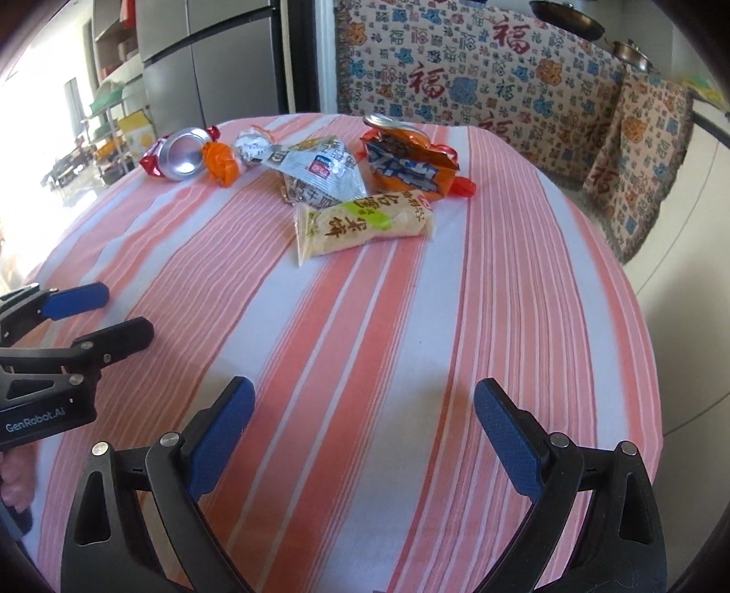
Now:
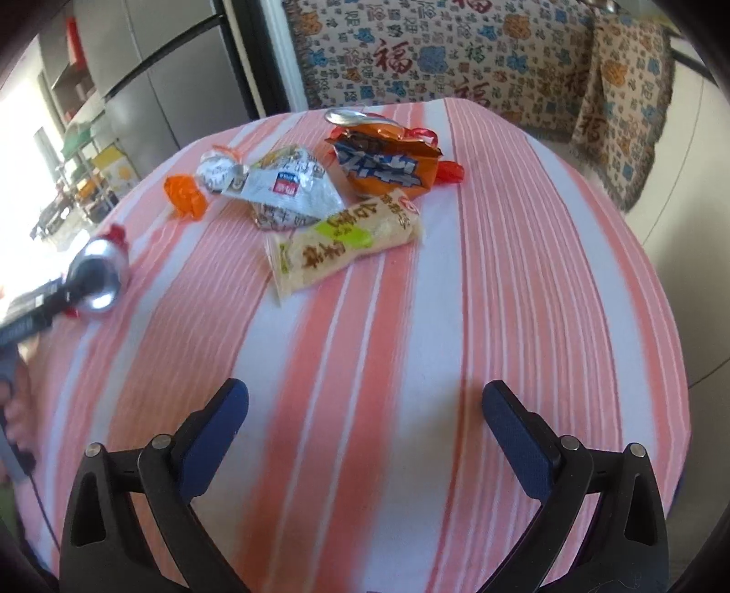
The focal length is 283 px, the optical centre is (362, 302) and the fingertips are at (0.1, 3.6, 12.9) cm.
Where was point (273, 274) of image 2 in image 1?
[296, 238]
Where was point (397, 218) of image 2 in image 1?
[414, 211]
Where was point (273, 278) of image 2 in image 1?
[295, 242]
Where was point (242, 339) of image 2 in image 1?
[256, 289]
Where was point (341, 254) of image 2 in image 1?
[362, 229]
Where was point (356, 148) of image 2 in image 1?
[385, 150]
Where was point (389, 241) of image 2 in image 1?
[404, 229]
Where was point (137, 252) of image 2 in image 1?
[160, 205]
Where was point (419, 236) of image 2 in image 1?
[429, 231]
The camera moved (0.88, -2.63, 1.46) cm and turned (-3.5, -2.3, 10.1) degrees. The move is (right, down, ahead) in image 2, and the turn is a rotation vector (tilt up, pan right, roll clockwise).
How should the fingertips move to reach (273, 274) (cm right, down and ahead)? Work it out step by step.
Match in image 1: (296, 238)
Lens distortion: small
Corrected for the turn = (296, 238) rotated by (3.5, 2.3, -10.1) degrees = (295, 232)
Shift in y = 232 - 274 = -42 px
Pixels from centre = 232 - 302 = -70 px
Depth = (focal length * move down - pixels from centre * move ahead) / shift = (283 * (-2.63) - (-70) * 1.46) / (-42) = (-744.29 - (-102.2)) / (-42) = -642.09 / (-42) = 15.3 cm
Right of the camera: about -5.0 cm
Down from the camera: about -1.5 cm
From the fingertips = (right, down, depth) - fingertips = (-5.0, -1.5, 15.3) - (0.1, 3.6, 12.9) = (-5.1, -5.1, 2.4) cm
Would closing now pinch that exact spot? no
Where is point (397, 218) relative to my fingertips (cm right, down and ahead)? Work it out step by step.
Match in image 1: (414, 211)
Lens distortion: too large to triangulate
Estimated depth: about 14.8 cm
Right of the camera = (x - centre x) * depth / focal length = (397 - 362) * 14.8 / 283 = 1.8 cm
Down from the camera = (y - centre y) * depth / focal length = (218 - 302) * 14.8 / 283 = -4.4 cm
From the fingertips = (right, down, depth) - fingertips = (1.8, -4.4, 14.8) - (0.1, 3.6, 12.9) = (1.7, -8.0, 1.9) cm
Would closing now pinch that exact spot? no
